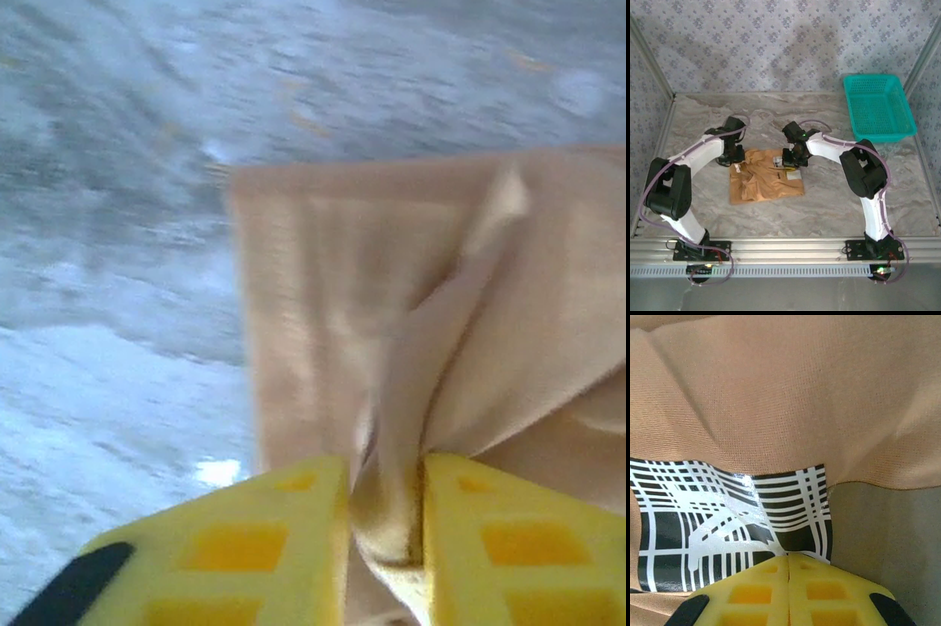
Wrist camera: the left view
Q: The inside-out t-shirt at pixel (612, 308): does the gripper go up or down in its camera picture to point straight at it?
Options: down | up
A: up
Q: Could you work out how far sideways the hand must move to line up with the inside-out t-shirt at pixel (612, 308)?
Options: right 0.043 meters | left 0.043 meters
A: right 0.043 meters
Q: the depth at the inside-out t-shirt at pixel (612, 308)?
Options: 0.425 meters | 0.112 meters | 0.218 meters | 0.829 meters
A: 0.112 meters
